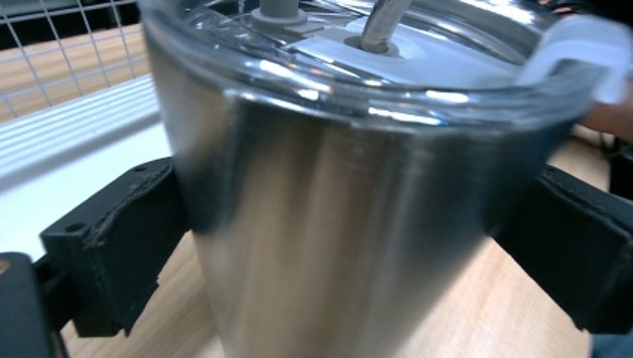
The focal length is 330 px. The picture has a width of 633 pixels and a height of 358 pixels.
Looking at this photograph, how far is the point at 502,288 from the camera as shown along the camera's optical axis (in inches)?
8.32

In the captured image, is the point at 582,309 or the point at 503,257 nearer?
the point at 582,309

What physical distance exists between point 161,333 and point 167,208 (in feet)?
0.403

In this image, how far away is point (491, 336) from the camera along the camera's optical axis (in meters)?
0.188

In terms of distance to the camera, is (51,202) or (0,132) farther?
(0,132)

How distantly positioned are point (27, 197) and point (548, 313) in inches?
13.23

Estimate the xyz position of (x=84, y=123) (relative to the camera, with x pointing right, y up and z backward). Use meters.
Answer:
(-0.190, 0.046, -0.262)

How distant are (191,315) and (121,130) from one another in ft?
0.551

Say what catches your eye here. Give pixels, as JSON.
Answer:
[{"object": "cup", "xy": [351, 217]}]

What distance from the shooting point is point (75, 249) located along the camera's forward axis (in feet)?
0.190

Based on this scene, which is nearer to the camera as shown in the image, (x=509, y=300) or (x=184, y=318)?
(x=184, y=318)

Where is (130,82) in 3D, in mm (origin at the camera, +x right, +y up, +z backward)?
(-181, 94, -313)

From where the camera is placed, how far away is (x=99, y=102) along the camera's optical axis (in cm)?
28.5

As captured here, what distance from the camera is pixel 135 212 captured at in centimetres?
6.9

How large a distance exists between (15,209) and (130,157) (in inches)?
2.83

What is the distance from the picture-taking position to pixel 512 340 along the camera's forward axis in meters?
0.187

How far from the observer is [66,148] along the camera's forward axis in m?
0.239

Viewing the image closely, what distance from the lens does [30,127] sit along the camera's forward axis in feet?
0.825
